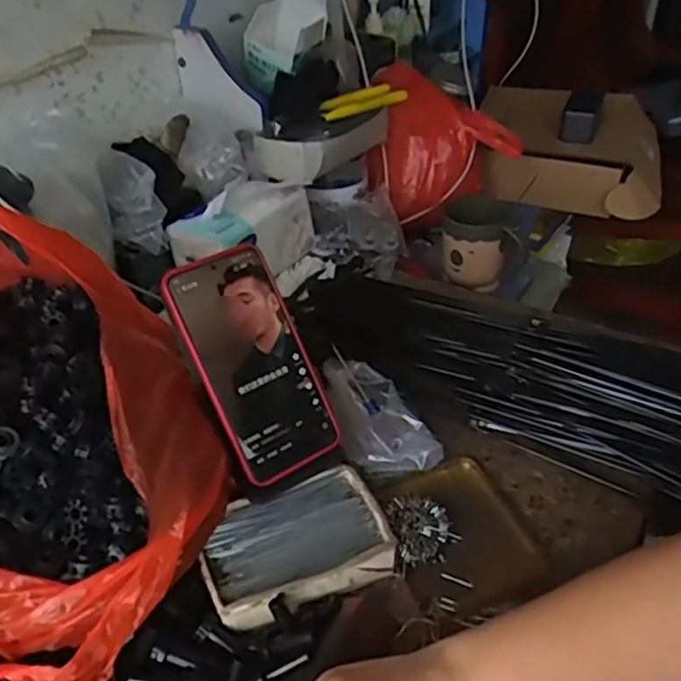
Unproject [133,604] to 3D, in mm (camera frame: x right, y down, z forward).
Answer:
(-115, 147, 362)

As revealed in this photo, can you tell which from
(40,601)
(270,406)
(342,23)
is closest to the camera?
(40,601)

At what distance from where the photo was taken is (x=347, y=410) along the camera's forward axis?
545mm

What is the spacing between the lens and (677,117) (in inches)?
60.69

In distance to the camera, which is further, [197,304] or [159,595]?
[197,304]

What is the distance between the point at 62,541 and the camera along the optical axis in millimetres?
405

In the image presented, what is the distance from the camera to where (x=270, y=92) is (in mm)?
875

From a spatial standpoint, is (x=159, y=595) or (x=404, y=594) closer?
(x=159, y=595)

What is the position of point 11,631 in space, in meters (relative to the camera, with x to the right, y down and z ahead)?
(-0.188, 0.166, 0.372)

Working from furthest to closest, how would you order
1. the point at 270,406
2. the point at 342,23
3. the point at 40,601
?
the point at 342,23 > the point at 270,406 > the point at 40,601

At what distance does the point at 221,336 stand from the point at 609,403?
1.048ft

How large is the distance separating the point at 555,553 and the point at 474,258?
0.428m

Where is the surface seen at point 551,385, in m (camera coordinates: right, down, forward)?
(0.181, 0.038, 0.555)

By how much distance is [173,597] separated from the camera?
42.7 cm

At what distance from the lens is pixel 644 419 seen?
521mm

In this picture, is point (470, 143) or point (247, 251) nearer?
point (247, 251)

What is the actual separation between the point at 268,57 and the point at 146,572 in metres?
0.714

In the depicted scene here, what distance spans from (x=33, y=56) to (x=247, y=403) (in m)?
0.470

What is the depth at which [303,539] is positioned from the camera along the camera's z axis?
0.473 metres

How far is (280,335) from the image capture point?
476 millimetres

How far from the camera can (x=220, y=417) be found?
0.456 m

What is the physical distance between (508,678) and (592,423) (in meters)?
0.251

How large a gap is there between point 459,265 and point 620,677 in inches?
21.83
